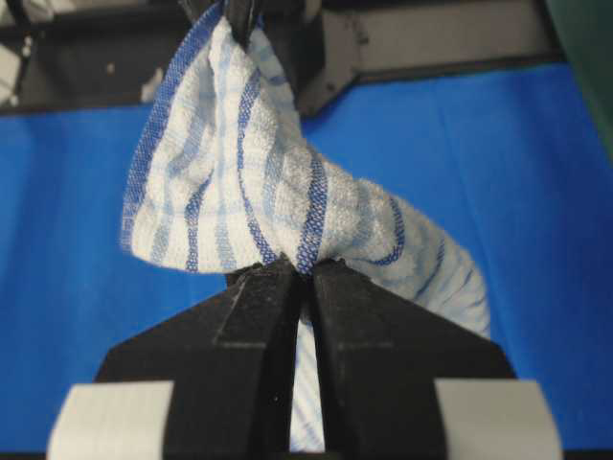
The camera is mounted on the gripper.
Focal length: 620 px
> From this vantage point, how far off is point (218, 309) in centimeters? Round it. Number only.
10
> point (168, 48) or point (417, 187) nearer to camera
point (417, 187)
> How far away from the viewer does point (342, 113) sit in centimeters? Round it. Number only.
66
